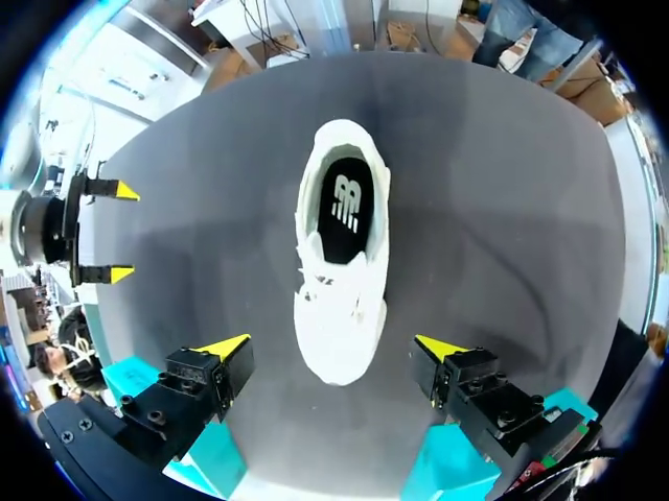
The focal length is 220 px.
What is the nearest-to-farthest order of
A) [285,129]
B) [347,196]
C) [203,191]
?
1. [347,196]
2. [285,129]
3. [203,191]

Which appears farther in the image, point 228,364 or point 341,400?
point 341,400

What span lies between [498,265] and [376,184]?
212 millimetres

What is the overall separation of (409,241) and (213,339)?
353mm

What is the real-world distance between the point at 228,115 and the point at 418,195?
13.74 inches

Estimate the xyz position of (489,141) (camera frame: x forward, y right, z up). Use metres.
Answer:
(0.233, 0.231, 0.169)

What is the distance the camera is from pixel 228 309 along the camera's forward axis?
318 mm

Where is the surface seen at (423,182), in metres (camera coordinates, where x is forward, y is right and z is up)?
(0.258, 0.117, 0.095)

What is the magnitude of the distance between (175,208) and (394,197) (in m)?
0.384

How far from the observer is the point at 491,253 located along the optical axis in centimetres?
24.4

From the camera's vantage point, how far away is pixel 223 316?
12.64 inches

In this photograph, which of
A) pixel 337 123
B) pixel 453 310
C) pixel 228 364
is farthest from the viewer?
pixel 453 310

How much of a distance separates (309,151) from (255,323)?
262mm

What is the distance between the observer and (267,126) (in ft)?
0.963

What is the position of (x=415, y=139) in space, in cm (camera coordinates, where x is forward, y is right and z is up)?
(25.6, 11.2, 15.8)

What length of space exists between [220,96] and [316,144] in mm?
329

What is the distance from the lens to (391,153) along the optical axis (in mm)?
263

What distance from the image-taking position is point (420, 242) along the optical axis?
0.862 ft

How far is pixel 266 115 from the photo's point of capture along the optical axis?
0.293 m

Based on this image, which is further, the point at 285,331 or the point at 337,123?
the point at 285,331

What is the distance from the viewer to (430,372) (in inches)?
3.07

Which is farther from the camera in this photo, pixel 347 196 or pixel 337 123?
pixel 347 196

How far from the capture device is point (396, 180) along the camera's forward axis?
26.4 cm
